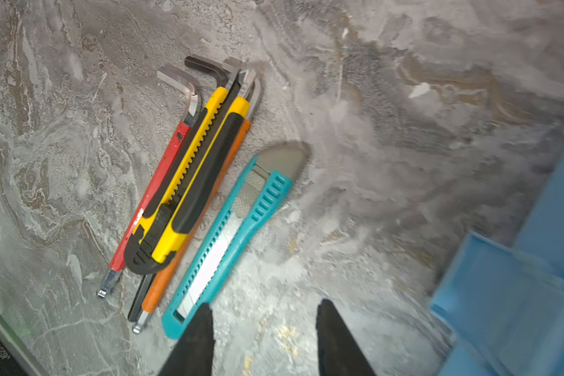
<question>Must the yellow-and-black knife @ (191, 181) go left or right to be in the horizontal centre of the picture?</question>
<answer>right</answer>
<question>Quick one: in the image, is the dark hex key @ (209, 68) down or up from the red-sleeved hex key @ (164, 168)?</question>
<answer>up</answer>
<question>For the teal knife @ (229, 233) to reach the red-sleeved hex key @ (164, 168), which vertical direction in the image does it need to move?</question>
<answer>up</answer>
